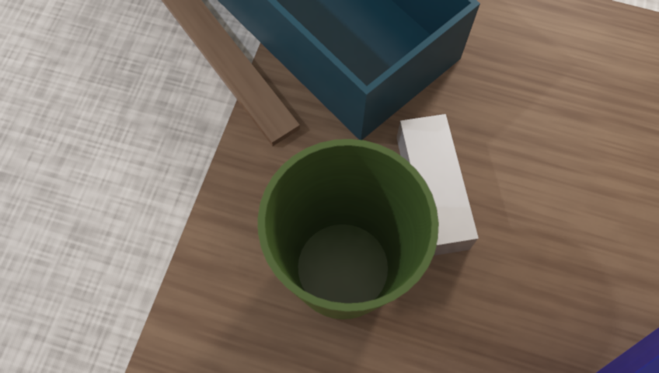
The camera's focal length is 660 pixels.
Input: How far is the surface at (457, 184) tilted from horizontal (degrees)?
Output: 0
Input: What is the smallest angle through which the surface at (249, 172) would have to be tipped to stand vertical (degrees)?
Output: 90
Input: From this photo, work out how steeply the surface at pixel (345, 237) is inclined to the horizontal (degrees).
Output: 0
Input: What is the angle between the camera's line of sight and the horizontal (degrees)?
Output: 68
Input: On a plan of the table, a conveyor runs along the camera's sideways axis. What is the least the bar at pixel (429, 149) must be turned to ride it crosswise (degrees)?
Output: 11
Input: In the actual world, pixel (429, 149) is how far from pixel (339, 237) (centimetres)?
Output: 7
